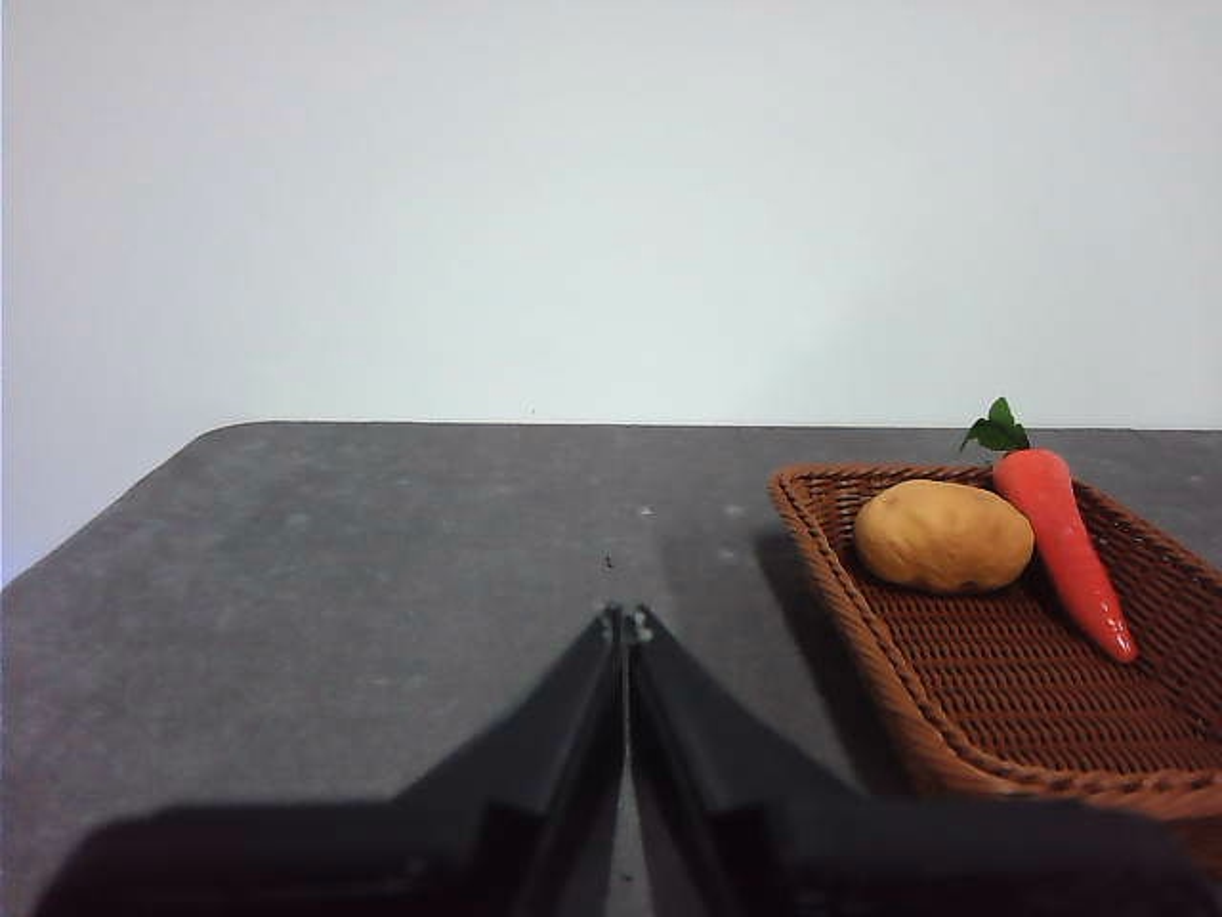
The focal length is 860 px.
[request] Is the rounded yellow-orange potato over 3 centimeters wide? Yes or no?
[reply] yes
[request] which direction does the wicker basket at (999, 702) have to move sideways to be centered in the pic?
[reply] left
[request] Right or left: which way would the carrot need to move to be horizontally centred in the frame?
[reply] left
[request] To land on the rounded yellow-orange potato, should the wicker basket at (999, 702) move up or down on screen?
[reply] up
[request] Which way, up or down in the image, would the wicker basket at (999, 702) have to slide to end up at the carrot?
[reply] up
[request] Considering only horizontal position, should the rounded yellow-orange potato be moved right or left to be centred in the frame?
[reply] left
